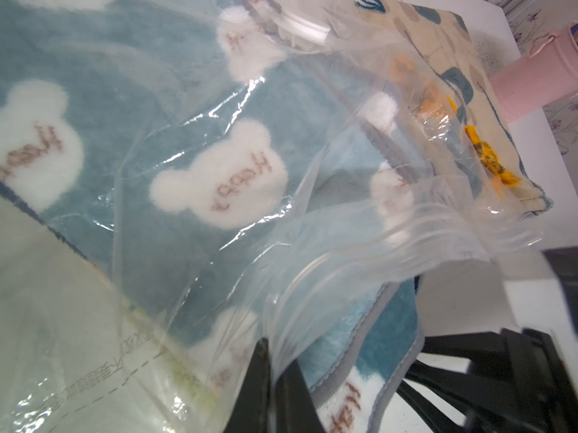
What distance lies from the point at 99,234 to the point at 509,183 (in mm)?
466

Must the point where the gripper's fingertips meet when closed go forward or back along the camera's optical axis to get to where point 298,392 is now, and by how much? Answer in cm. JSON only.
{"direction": "back", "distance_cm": 2.7}

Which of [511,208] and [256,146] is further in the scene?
[511,208]

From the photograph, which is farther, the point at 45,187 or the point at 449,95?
the point at 449,95

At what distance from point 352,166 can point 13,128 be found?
0.177 m

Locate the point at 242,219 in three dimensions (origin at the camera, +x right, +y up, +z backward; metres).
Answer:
(-0.028, -0.002, -0.143)

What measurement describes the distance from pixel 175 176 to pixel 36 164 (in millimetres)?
60

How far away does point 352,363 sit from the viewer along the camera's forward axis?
138mm

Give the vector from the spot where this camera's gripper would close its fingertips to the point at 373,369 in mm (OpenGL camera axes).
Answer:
(55, -36, -53)

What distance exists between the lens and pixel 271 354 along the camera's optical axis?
82 mm

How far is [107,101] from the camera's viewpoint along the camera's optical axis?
12.0cm

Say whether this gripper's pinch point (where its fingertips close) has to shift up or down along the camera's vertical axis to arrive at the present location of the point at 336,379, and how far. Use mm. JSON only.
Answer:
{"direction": "down", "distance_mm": 30}

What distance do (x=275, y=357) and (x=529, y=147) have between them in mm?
638

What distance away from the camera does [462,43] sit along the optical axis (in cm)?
42.7

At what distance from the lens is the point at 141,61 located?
0.424ft

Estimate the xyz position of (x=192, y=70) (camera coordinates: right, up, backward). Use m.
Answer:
(-0.058, 0.081, -0.139)

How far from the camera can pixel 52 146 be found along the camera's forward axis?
0.108 m

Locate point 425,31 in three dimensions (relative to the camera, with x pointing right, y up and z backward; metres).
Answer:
(0.208, 0.266, -0.382)

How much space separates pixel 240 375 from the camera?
0.483 feet

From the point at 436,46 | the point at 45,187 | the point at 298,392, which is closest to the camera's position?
the point at 298,392

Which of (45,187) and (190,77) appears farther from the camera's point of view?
(190,77)

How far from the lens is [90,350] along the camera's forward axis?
0.449ft

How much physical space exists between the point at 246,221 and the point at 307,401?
0.095m

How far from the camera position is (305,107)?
162mm

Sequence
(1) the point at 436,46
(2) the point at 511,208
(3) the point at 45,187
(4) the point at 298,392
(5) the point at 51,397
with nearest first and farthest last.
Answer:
(4) the point at 298,392 < (3) the point at 45,187 < (5) the point at 51,397 < (2) the point at 511,208 < (1) the point at 436,46

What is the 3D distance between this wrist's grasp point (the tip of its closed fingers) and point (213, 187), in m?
0.086

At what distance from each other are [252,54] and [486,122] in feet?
1.335
